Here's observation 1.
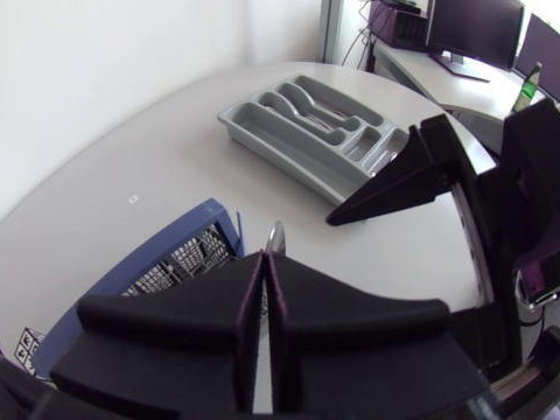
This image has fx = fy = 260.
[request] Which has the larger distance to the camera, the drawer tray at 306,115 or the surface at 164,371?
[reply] The drawer tray at 306,115 is farther.
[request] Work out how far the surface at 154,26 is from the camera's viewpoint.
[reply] I'd estimate 19.8 inches.
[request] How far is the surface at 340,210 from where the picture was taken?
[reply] Estimated at 6.3 inches.
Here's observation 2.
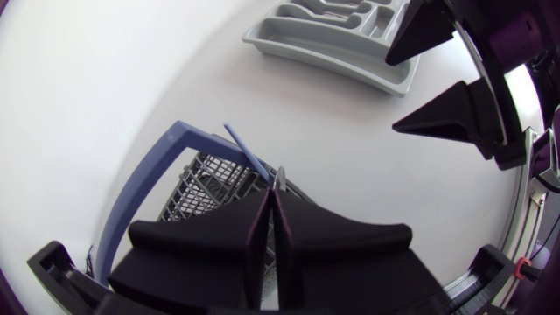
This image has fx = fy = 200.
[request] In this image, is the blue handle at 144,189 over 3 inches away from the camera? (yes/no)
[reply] Yes.
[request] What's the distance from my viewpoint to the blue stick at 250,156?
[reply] Looks like 6.0 inches.
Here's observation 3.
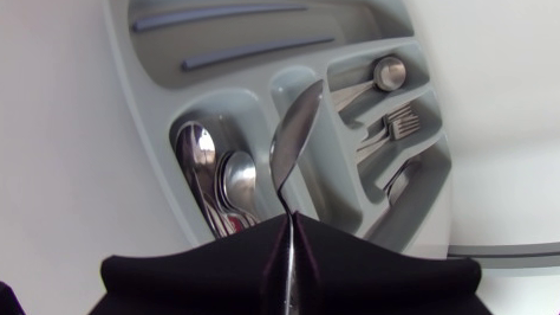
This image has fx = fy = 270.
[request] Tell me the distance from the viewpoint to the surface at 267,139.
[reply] Somewhere near 6.3 inches.
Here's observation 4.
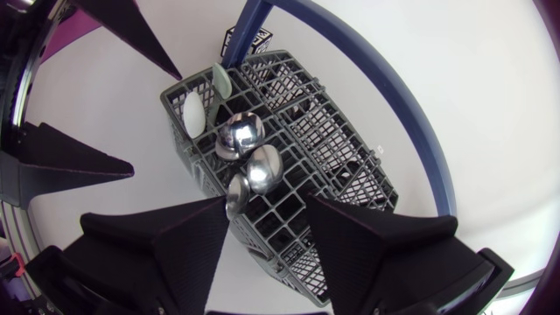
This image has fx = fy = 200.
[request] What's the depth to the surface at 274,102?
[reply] I'd estimate 6.9 inches.
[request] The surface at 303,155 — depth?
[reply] Roughly 6.3 inches from the viewpoint.
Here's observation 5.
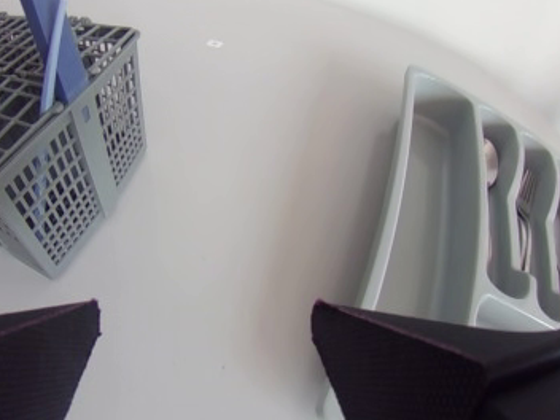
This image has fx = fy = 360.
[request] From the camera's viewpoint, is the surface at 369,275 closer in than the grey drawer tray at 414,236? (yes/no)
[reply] Yes.
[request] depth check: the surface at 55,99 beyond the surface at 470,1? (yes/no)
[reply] No.
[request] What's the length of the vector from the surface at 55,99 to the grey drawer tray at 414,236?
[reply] Roughly 11.4 inches in a straight line.
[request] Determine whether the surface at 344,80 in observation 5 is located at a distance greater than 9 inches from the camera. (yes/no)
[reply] Yes.
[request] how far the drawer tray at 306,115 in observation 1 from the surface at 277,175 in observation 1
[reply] Estimated: 8.1 inches.
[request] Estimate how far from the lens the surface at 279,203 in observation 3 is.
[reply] 7.0 inches from the camera.
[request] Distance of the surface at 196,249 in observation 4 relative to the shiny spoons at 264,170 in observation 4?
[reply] Close to 2.5 inches.
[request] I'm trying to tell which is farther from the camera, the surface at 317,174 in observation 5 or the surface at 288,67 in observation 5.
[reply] The surface at 288,67 in observation 5, I'd say.
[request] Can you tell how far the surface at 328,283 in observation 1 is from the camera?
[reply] Its depth is about 2.6 inches.
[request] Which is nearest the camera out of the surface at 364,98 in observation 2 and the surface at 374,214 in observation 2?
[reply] The surface at 374,214 in observation 2.
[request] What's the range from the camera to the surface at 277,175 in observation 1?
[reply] The depth is 19.5 inches.
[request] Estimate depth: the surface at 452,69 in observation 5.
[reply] The depth is 20.8 inches.
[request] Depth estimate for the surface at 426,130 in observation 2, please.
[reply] It's about 3.9 inches away.
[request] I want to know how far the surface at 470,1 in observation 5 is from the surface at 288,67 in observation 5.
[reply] Roughly 15.7 inches in a straight line.
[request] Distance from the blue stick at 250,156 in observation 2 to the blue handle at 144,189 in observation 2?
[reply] 3.2 inches or so.
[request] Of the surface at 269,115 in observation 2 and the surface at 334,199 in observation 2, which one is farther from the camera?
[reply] I think the surface at 269,115 in observation 2.
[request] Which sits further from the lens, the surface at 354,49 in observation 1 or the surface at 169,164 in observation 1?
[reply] The surface at 354,49 in observation 1 is the farther one.
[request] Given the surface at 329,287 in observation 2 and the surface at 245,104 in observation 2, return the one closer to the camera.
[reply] The surface at 329,287 in observation 2.
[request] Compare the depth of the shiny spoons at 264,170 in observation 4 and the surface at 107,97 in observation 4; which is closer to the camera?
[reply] That would be the shiny spoons at 264,170 in observation 4.
